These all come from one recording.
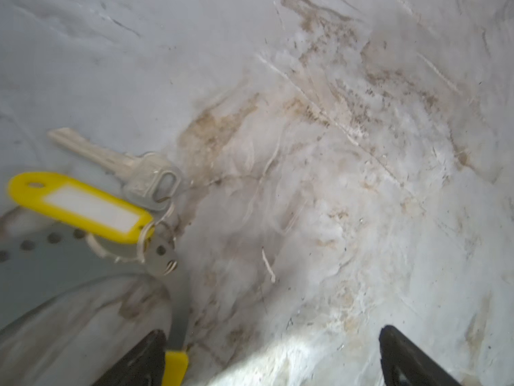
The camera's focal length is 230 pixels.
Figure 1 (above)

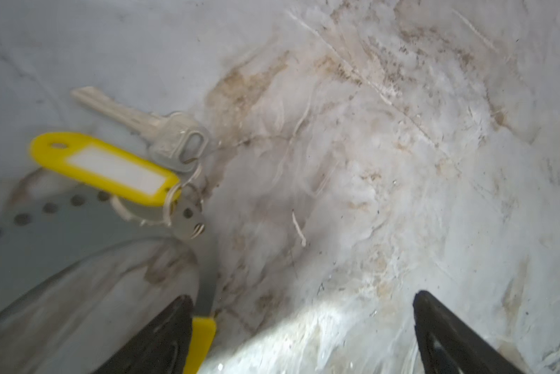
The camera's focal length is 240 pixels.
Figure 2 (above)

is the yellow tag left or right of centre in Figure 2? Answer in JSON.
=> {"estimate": "left"}
